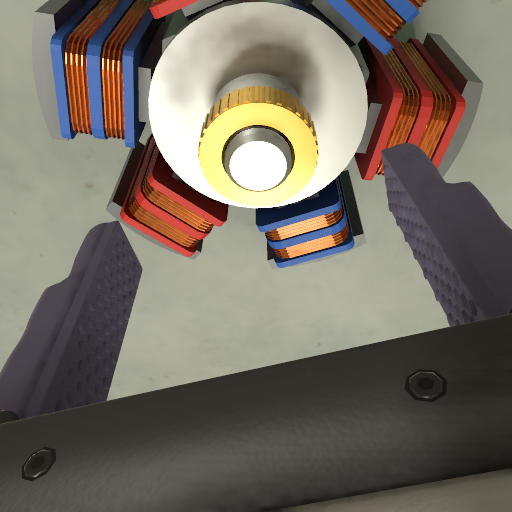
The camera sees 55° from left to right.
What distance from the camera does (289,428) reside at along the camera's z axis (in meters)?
0.058

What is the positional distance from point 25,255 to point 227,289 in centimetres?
17.5

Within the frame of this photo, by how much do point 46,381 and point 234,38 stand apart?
0.143 metres

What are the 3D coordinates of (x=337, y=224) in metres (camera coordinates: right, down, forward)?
(0.040, -0.016, 0.243)

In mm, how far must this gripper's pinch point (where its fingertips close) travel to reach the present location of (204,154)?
44

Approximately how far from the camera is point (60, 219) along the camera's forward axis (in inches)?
15.41

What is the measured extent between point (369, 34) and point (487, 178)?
0.224 meters

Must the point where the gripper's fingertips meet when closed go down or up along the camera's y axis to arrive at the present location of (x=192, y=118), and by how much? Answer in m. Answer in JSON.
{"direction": "up", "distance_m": 0.045}

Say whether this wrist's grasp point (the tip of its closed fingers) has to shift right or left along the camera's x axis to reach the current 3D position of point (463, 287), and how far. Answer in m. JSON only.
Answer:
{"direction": "right", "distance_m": 0.039}

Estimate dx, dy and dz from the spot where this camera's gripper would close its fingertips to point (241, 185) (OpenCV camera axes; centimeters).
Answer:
(-0.5, -1.3, 3.3)

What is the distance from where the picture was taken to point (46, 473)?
6.3 cm

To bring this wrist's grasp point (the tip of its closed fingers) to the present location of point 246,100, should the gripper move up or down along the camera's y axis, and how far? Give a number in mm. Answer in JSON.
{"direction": "up", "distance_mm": 41}

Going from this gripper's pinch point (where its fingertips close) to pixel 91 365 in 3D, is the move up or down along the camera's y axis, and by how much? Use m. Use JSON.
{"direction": "down", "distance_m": 0.039}

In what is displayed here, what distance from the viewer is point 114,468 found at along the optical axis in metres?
0.061

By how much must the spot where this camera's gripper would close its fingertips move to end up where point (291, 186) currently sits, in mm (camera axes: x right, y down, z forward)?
(15, -14, 40)

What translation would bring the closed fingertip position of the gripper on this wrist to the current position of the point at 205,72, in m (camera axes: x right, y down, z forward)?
(-0.019, -0.059, 0.043)

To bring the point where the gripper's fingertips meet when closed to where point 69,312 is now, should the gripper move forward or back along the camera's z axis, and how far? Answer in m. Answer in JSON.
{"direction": "back", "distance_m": 0.036}

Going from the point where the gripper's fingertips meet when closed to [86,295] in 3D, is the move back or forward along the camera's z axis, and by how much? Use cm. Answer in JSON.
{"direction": "back", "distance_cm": 3.1}

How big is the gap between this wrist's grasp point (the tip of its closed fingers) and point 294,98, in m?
0.056

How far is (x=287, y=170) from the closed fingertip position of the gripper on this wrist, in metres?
0.037
